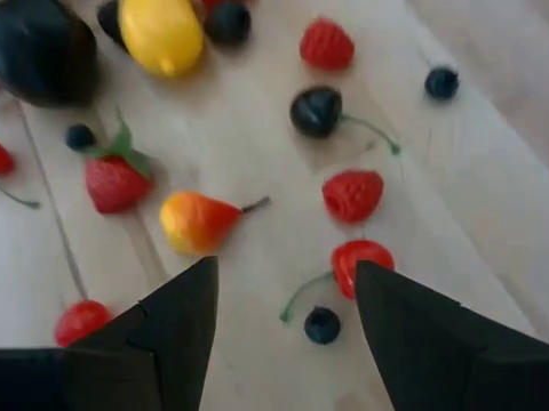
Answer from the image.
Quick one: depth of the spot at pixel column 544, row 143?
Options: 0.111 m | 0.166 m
0.166 m

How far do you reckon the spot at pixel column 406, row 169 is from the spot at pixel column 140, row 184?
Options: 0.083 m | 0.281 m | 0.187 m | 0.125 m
0.125 m

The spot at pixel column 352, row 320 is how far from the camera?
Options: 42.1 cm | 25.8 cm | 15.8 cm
15.8 cm

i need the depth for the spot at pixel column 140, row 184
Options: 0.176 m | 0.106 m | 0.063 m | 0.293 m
0.176 m

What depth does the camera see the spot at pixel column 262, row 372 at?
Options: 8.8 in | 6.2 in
6.2 in

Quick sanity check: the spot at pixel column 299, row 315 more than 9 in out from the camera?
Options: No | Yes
No

